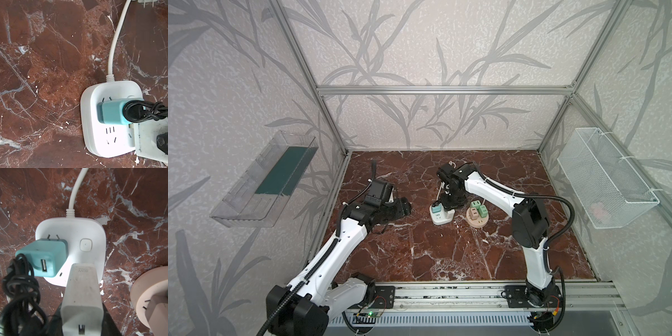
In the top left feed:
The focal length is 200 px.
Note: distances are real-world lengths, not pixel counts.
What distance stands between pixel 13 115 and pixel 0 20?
0.362ft

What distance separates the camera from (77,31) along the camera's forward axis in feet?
0.989

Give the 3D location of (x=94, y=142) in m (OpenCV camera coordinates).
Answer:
(0.013, 0.074, 0.264)

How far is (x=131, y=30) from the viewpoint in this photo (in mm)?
360

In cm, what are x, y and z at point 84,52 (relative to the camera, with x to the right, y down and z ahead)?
(-0.1, -4.1, 30.5)

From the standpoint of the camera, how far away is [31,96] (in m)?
0.252

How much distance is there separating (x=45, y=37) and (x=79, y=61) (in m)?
0.059

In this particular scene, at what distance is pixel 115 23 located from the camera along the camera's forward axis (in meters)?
0.342

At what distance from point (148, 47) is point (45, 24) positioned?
0.195m

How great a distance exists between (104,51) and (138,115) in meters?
0.128

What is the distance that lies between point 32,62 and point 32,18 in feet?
0.177

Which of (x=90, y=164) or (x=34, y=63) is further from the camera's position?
(x=90, y=164)

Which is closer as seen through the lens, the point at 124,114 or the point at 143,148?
the point at 124,114

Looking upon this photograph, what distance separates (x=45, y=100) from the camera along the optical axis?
0.262 meters

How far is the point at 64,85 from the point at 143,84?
6.04 inches

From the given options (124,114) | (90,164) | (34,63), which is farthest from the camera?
(90,164)

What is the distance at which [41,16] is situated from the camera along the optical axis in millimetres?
273

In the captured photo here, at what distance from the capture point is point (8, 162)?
0.741ft

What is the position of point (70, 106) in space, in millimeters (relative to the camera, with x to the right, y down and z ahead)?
(-21, 31, 281)

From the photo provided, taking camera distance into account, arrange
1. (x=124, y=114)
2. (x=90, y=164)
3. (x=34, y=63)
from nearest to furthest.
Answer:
(x=124, y=114)
(x=34, y=63)
(x=90, y=164)

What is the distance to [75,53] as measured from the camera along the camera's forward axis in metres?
0.295

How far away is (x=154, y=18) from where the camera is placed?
1.295 feet
